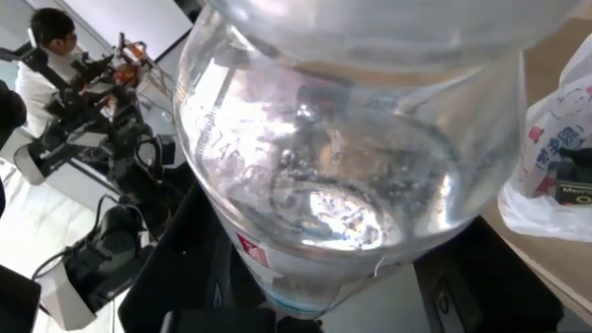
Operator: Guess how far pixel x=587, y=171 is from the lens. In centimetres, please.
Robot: It's 42.6 cm away.
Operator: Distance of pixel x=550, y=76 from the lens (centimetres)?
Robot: 65.1 cm from the camera.
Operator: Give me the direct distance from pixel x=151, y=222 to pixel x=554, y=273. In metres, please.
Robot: The distance is about 0.636 m.
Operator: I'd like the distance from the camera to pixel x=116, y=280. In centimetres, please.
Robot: That's 56.5 cm.
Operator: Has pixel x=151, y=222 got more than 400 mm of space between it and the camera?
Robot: yes
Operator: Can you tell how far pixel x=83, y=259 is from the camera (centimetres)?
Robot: 54.0 cm.
